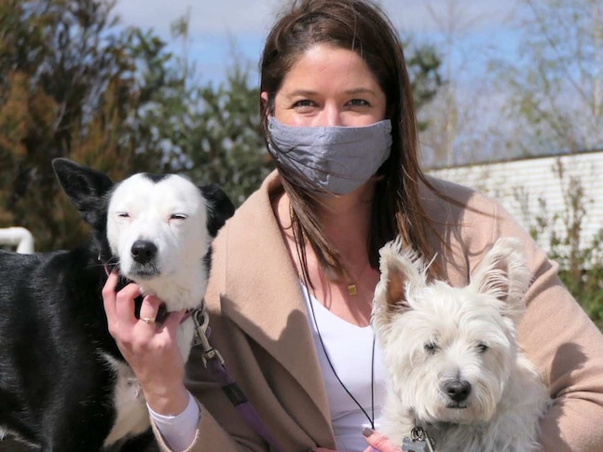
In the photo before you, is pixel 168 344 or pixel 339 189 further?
pixel 339 189

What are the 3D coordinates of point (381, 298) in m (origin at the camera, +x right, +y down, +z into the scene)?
(0.26, 0.23, 2.86)

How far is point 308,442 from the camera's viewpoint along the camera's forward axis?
3.05m

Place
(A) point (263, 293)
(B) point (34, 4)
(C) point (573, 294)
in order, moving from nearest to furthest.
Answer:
(A) point (263, 293) < (C) point (573, 294) < (B) point (34, 4)

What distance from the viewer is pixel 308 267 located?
3.41 meters

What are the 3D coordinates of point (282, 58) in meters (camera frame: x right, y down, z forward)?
(-0.07, -0.61, 3.29)

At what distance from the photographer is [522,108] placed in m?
23.7

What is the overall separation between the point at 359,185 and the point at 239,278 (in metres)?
0.56

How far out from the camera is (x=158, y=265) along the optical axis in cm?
261

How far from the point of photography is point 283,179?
3397mm

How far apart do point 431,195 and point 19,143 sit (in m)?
7.54

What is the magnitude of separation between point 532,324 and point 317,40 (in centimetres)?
124

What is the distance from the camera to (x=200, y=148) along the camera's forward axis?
1307cm

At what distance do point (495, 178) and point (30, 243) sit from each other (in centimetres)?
982

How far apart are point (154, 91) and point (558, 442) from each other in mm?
10683

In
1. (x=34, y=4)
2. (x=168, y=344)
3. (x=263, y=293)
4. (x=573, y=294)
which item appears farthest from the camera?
(x=34, y=4)

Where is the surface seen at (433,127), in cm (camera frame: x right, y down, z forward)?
(327, -244, 2213)

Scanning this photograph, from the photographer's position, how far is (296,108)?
3.25 metres

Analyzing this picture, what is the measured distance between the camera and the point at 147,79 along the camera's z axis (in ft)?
41.8

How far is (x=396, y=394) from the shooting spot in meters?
2.94

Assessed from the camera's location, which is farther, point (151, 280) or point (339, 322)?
point (339, 322)

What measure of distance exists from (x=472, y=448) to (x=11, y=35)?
9094 millimetres

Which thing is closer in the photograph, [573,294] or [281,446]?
[281,446]
